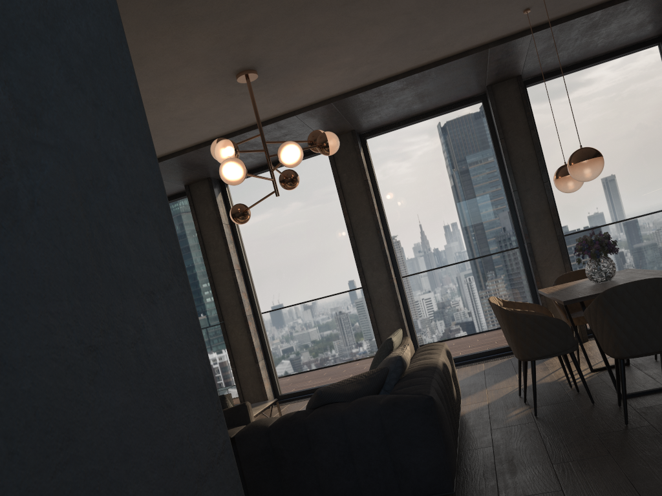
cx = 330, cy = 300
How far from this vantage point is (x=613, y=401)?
392 cm

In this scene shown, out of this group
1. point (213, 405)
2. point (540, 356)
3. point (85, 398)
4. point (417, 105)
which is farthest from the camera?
point (417, 105)

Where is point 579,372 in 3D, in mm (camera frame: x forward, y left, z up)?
(3995, -1739, -509)

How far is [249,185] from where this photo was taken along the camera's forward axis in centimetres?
738

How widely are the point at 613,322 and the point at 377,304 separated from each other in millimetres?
3641

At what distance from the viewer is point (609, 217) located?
21.0 feet

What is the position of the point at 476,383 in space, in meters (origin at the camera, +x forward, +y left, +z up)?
(5.56, -1.41, -0.82)

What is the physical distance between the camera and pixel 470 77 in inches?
231

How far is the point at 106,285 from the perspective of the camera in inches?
23.4

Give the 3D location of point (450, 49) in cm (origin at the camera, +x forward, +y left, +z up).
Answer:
(511, -107, 225)

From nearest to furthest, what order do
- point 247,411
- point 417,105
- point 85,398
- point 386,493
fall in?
point 85,398
point 386,493
point 247,411
point 417,105

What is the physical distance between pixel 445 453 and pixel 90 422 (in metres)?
2.58

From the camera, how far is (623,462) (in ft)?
9.45

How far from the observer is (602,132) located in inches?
250

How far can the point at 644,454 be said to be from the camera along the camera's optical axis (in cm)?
291

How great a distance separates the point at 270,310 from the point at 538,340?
13.5 ft

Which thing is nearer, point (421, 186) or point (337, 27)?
point (337, 27)

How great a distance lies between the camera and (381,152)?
6.94 meters

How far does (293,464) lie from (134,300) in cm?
256

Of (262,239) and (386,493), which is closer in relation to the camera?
(386,493)

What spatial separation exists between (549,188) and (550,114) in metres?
0.92

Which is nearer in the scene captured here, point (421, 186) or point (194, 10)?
point (194, 10)

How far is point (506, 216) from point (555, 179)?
6.50 ft
